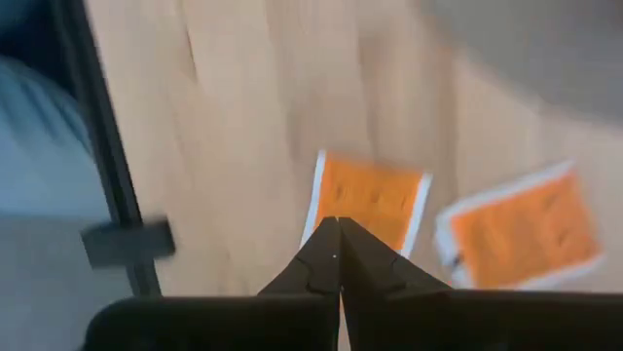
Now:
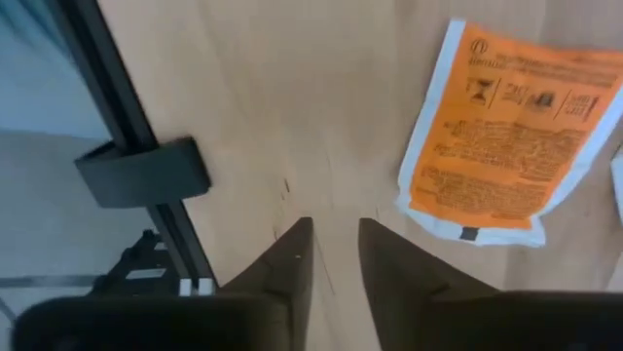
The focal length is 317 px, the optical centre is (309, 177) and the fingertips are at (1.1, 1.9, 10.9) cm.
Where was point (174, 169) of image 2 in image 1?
[152, 239]
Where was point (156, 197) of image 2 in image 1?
[136, 258]
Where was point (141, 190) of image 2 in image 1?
[126, 252]
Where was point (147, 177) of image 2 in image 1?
[132, 244]
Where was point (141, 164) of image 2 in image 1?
[130, 235]
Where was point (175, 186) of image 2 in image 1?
[150, 249]
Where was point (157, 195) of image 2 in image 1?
[137, 256]
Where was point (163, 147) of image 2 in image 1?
[146, 225]
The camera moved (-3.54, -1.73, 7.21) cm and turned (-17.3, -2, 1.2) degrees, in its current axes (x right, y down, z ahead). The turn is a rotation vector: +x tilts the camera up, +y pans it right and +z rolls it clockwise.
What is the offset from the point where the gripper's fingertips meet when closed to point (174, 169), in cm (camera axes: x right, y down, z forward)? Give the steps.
Same point in image 1: (152, 239)
Lens distortion: small, but the parallax is too slight for a reliable depth
Estimated depth ≈ 13.5 cm
Right of the camera = (x − centre x) × depth / focal length = (174 − 309) × 13.5 / 317 = -5.7 cm
Down from the camera = (y − centre y) × depth / focal length = (169 − 177) × 13.5 / 317 = -0.3 cm
Offset = (right, down, depth) − fingertips = (-5.7, -0.3, 13.5) − (1.1, 1.9, 10.9) = (-6.8, -2.2, 2.6) cm
Would the fingertips close on that exact spot? no
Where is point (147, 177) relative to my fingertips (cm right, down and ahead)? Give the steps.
Same point in image 1: (132, 244)
Lens distortion: small
Corrected for the turn = (132, 244) rotated by (17.3, 2, -1.2) degrees = (150, 150)
Shift in y = 150 − 177 = -27 px
Pixels from centre = 150 − 177 = -27 px
Depth = (focal length × move down − pixels from centre × move ahead) / shift = (317 × (-1.73) − (-27) × 7.21) / (-27) = (-548.41 − (-194.67)) / (-27) = -353.74 / (-27) = 13.1 cm
Right of the camera = (x − centre x) × depth / focal length = (147 − 309) × 13.1 / 317 = -6.7 cm
Down from the camera = (y − centre y) × depth / focal length = (177 − 177) × 13.1 / 317 = 0.0 cm
Offset = (right, down, depth) − fingertips = (-6.7, 0.0, 13.1) − (1.1, 1.9, 10.9) = (-7.8, -1.9, 2.2) cm
Would the fingertips close on that exact spot? no
